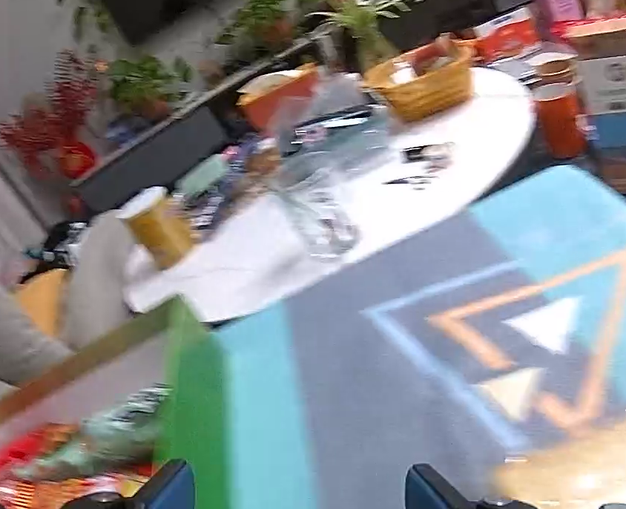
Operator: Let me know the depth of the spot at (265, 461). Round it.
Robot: ~31 centimetres
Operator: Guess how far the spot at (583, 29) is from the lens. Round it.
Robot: ~54 centimetres
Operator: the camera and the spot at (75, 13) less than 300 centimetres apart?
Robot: Yep
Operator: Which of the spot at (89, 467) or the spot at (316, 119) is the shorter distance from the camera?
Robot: The spot at (89, 467)
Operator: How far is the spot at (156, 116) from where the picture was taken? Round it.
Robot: ~219 centimetres
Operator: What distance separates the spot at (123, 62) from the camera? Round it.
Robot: ~208 centimetres
